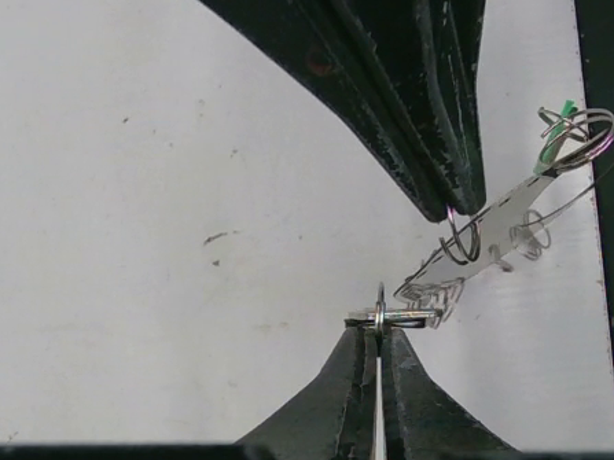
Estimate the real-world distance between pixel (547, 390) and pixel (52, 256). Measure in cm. About 34.7 centimeters, straight-line.
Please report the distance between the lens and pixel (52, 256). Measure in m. Depth: 0.449 meters.
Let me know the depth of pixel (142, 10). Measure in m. Depth: 0.436 meters.
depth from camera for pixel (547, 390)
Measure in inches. Around 12.1 inches.
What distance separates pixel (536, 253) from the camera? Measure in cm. Somewhere near 31.3 centimeters.
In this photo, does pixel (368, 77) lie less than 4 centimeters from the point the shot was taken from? no
